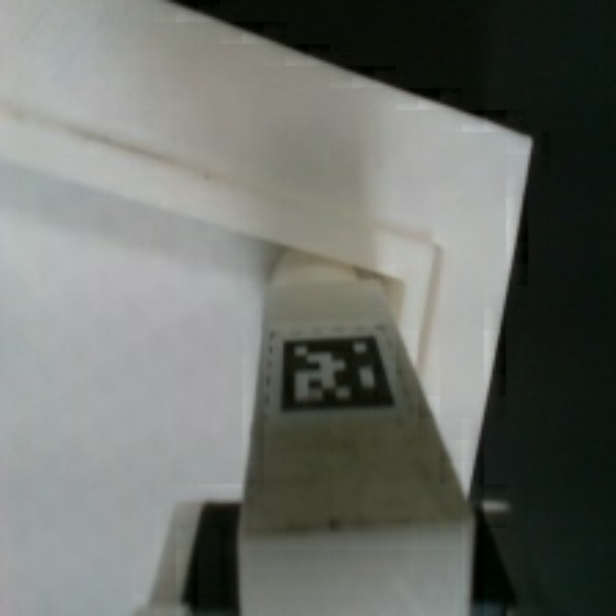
Which one is more distant from the lens: pixel 411,59 or pixel 196,56?
pixel 411,59

How far does pixel 199,383 sit from pixel 196,56?
66 mm

What depth does the camera see pixel 438,108 at?
113 mm

